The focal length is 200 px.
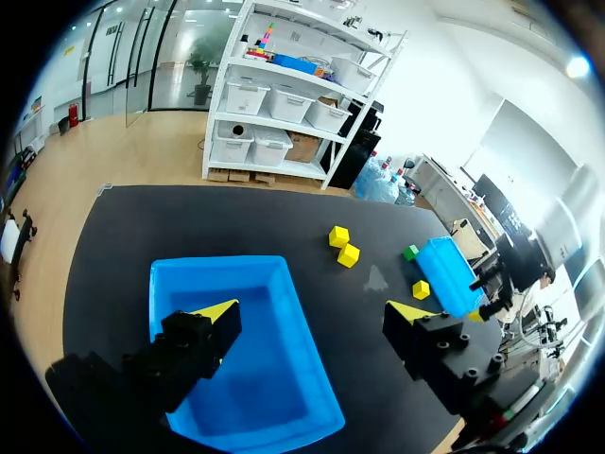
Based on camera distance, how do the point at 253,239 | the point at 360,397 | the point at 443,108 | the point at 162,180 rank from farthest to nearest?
the point at 443,108 > the point at 162,180 > the point at 253,239 > the point at 360,397

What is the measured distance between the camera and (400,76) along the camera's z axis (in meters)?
1.604

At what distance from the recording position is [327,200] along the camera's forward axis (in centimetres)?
50.9

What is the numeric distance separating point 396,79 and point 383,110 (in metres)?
0.610

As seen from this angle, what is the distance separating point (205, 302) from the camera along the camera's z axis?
0.765 ft

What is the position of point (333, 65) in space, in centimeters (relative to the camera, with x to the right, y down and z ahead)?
(17.4, -133.7, 119.4)

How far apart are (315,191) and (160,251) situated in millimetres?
1693

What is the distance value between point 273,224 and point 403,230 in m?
0.409

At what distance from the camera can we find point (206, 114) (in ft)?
7.163

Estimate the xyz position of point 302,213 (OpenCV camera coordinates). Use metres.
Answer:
(-0.021, -0.039, 0.439)

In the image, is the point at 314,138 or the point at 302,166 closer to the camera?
the point at 314,138

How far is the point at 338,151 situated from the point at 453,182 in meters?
1.585

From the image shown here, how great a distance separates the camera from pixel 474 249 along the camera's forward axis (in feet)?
4.828

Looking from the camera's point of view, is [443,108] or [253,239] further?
[443,108]

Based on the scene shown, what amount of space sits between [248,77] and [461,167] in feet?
11.654

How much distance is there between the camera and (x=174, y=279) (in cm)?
20.2

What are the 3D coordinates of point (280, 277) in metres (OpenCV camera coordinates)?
(-0.040, 0.060, 0.249)

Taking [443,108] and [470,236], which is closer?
[470,236]

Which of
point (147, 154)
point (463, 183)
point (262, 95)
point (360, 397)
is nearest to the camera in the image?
point (360, 397)

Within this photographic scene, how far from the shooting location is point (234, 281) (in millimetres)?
250

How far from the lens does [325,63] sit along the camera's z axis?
3.736 ft

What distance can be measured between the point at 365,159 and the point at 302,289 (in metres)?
1.818

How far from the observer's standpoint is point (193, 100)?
1.972 meters
